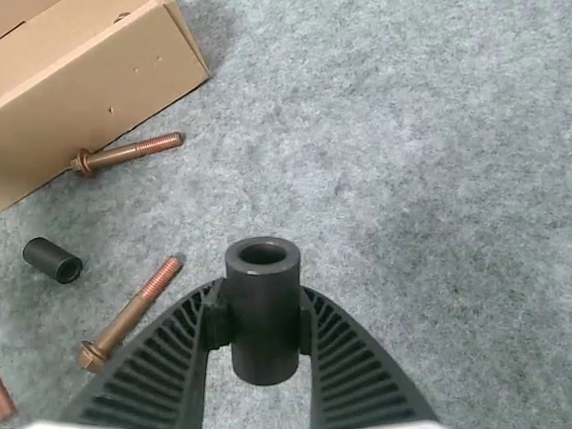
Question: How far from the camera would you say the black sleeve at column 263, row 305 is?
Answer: about 11.5 centimeters

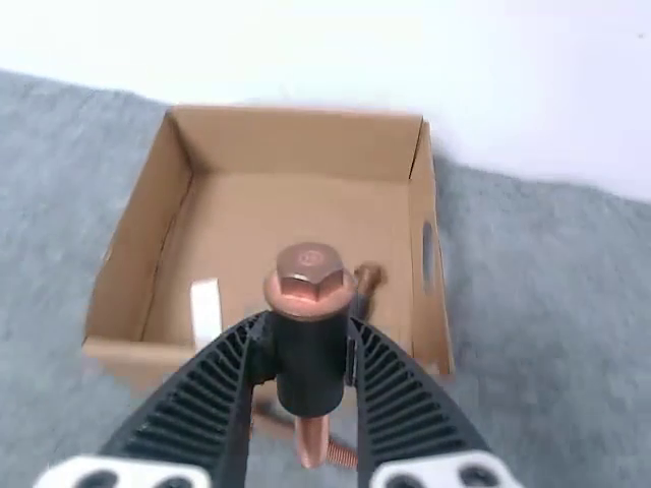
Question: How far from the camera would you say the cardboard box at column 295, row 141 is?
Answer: about 35.4 centimeters

